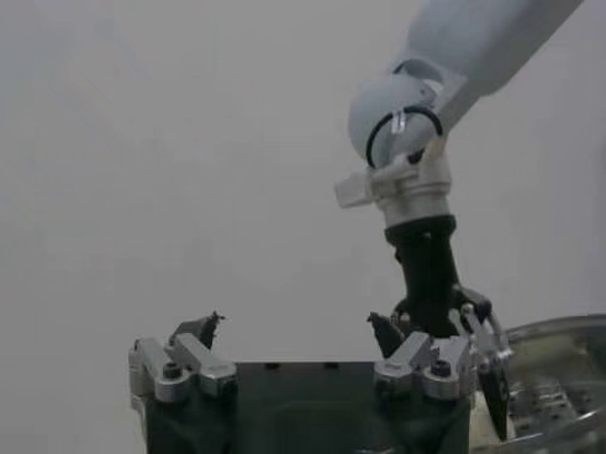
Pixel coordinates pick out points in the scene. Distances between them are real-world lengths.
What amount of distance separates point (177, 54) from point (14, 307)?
0.521 metres

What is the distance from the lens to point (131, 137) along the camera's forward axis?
2.286ft

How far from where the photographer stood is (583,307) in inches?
34.60

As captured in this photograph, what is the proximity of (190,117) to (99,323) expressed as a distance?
39.0 centimetres

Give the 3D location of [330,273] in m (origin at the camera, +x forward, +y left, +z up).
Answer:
(0.743, -0.048, -0.084)

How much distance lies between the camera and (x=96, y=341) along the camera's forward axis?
63.9cm

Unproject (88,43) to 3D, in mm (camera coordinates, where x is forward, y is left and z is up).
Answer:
(699, 386, 329)

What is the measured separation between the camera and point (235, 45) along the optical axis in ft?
2.509

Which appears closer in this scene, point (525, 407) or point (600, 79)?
point (525, 407)

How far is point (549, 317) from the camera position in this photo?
85.0 centimetres

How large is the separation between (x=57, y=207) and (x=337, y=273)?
1.636 ft

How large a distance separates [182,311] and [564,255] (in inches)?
31.44

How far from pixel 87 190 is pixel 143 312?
0.755 ft

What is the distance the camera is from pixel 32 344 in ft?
2.032

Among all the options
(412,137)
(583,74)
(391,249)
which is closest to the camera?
(412,137)

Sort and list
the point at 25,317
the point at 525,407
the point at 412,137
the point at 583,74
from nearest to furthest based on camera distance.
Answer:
the point at 412,137 → the point at 525,407 → the point at 25,317 → the point at 583,74

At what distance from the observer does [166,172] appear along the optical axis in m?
0.703

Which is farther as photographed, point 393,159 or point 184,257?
point 184,257

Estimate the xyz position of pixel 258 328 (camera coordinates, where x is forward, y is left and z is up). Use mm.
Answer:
(694, 78, -175)

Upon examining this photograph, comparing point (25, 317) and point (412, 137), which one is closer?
point (412, 137)

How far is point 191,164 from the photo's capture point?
0.715 m

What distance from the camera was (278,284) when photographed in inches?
28.23

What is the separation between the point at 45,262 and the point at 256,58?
52.5 centimetres
